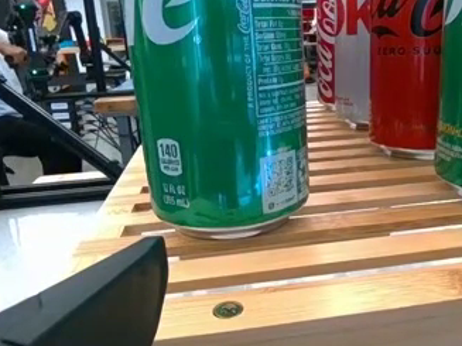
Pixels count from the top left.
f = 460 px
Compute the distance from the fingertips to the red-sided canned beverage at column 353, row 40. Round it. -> 27 centimetres
